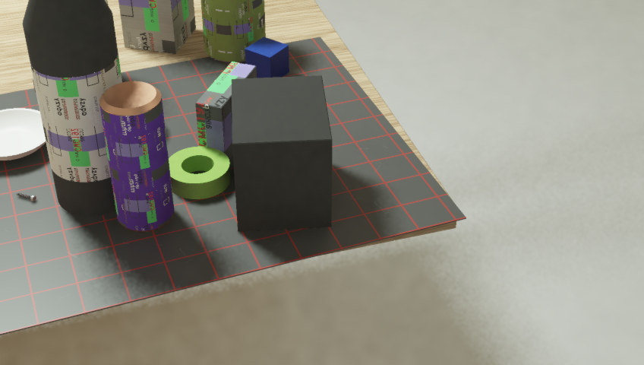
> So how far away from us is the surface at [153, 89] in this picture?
~0.839 m
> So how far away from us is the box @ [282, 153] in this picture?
~0.845 m
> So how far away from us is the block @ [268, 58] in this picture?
~1.087 m
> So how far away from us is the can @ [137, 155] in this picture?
~0.838 m
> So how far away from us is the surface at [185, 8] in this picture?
~1.175 m
